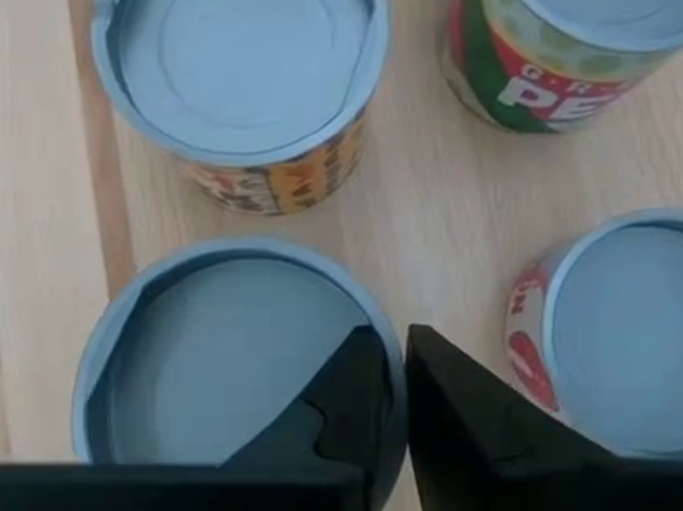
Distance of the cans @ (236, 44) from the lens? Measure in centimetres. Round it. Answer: About 13 centimetres
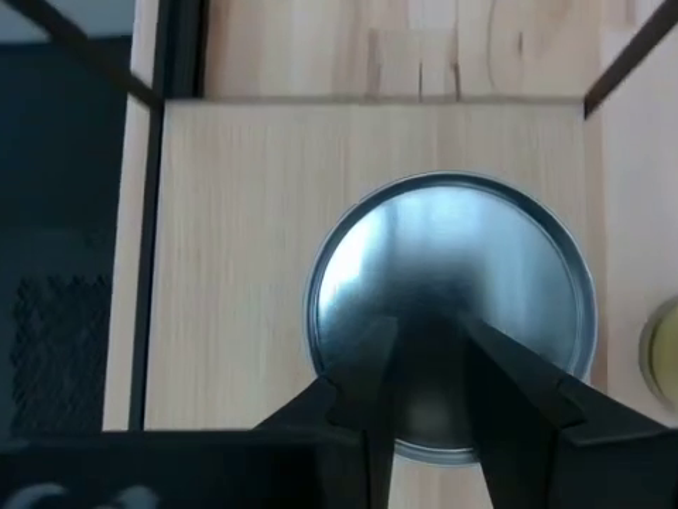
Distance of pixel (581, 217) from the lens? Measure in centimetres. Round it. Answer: About 20 centimetres
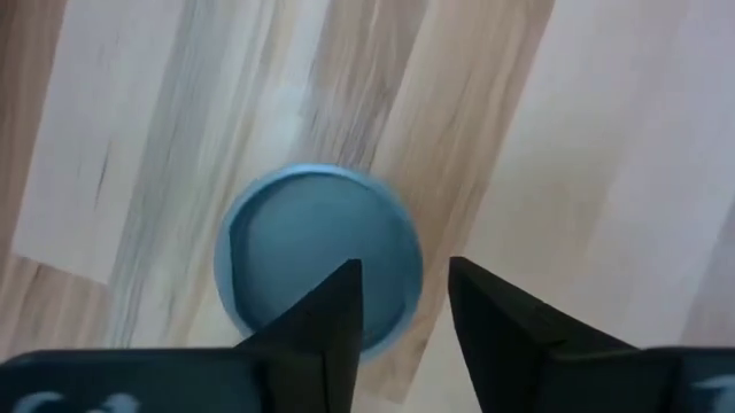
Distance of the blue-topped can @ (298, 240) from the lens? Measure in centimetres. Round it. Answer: About 13 centimetres
